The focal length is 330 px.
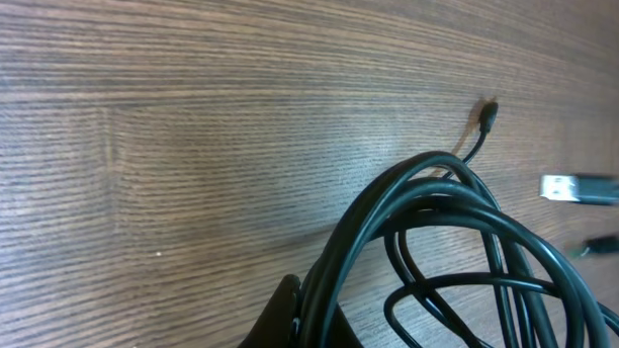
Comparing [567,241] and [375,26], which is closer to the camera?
[375,26]

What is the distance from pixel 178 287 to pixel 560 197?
30.5cm

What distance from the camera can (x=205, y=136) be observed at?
4.96 inches

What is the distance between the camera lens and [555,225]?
0.272 meters

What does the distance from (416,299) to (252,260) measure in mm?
106

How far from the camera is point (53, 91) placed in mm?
102

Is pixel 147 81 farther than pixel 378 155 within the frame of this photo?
No

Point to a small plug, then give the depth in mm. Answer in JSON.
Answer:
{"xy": [489, 113], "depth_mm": 219}

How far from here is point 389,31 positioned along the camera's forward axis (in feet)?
0.576

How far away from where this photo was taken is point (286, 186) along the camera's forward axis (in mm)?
144

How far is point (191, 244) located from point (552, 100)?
11.73 inches

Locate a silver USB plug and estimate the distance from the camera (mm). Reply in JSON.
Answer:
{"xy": [563, 188], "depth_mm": 279}

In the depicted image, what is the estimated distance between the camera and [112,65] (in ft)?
0.361

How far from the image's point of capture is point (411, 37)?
184 millimetres

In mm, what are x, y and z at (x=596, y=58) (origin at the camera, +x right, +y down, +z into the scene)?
(275, -111, 314)

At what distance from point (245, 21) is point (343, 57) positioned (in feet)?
0.164

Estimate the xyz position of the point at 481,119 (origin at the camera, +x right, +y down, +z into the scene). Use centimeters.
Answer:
(11.4, -3.6, 21.7)

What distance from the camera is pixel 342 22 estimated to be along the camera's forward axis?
160mm

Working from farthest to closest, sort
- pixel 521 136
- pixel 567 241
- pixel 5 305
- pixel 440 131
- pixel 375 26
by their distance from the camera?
pixel 567 241 > pixel 521 136 > pixel 440 131 > pixel 375 26 > pixel 5 305
